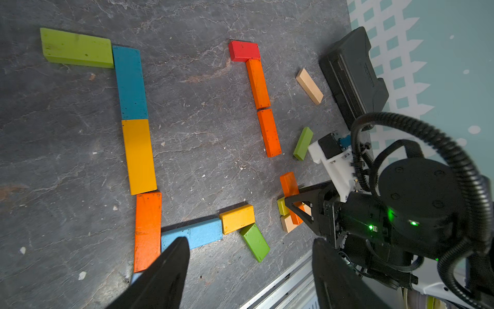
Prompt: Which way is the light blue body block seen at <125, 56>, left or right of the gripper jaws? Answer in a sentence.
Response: I'm going with left.

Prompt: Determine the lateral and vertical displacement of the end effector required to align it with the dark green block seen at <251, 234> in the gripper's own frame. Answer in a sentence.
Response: Aligning the claw with the dark green block seen at <251, 234> in gripper coordinates takes 0.4 cm right and 16.9 cm down.

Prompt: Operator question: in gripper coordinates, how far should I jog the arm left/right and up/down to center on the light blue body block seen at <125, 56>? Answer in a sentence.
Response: The gripper should go 16.1 cm left and 8.9 cm up.

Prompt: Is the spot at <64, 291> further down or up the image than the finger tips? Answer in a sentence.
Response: The spot at <64, 291> is further down in the image.

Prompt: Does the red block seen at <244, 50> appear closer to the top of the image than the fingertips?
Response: Yes.

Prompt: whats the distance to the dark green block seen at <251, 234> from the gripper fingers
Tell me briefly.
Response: Looks like 22.2 cm.

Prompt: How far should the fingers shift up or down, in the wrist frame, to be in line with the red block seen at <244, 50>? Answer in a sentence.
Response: Shift 9.7 cm up to line up.

